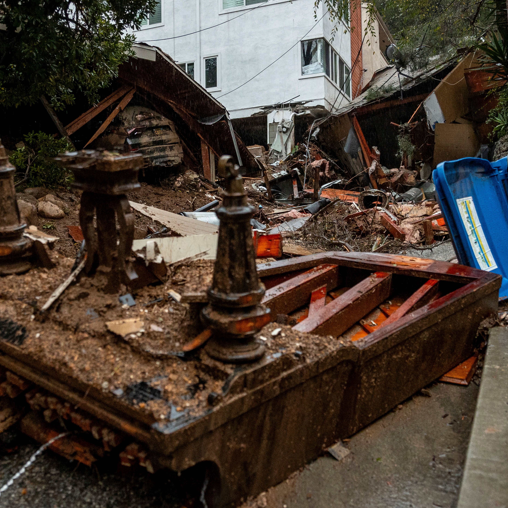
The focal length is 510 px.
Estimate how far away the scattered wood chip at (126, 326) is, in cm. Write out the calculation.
Opposite edges: (107, 328), (143, 323)
Actual size ~ 15.9 cm
Size in the image = sqrt((143 - 107)**2 + (328 - 323)**2) = 36 px
Depth = focal length * actual size / size in the image = 510 * 15.9 / 36 = 225.2 cm
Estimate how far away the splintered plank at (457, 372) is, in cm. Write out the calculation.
Opposite edges: (440, 380), (477, 356)
Actual size ~ 30.4 cm
Size in the image = sqrt((477 - 440)**2 + (380 - 356)**2) = 44 px
Depth = focal length * actual size / size in the image = 510 * 30.4 / 44 = 352.4 cm
